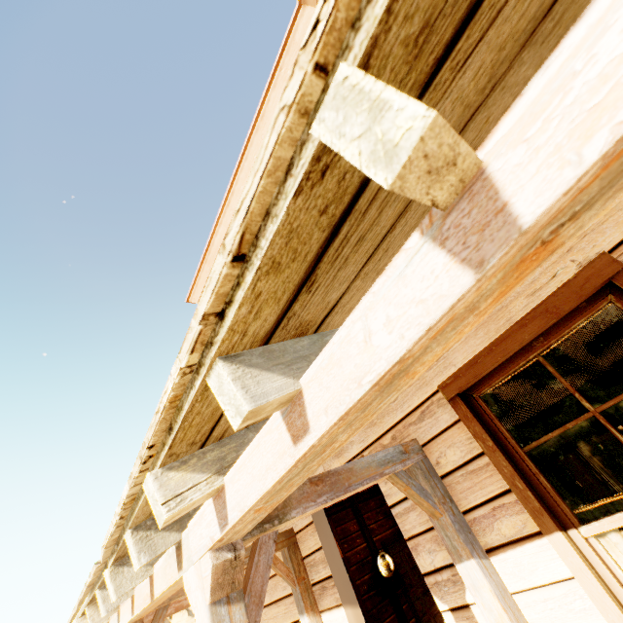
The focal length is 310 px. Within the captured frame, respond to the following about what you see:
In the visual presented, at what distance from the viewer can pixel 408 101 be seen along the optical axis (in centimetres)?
40

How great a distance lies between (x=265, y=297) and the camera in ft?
2.56

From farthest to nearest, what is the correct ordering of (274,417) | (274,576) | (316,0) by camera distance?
1. (274,576)
2. (316,0)
3. (274,417)

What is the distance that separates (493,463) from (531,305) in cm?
118

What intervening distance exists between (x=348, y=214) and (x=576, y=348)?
2.27 meters

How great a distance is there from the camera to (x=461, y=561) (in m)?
2.25

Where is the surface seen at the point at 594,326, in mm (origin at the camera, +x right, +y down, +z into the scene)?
(1888, 101, 2080)

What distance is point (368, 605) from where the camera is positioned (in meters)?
6.31

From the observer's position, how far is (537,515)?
6.68 feet

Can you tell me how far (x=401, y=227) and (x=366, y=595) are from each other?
325 inches

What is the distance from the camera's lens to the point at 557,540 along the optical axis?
1948 millimetres

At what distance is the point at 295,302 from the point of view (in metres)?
0.89

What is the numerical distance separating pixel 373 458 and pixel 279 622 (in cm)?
362

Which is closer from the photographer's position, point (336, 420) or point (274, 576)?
point (336, 420)

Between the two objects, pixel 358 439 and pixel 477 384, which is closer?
pixel 477 384

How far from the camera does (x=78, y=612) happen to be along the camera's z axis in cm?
303

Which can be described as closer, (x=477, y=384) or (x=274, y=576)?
(x=477, y=384)

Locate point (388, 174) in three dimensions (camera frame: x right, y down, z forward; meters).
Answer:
(0.11, -0.19, 0.42)

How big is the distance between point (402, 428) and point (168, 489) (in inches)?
89.3

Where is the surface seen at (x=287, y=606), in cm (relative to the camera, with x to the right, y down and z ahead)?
(-31, 385, 405)

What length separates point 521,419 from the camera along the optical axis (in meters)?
2.36

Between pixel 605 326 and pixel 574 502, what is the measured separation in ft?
24.0

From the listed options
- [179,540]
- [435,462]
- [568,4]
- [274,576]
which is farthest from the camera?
[274,576]
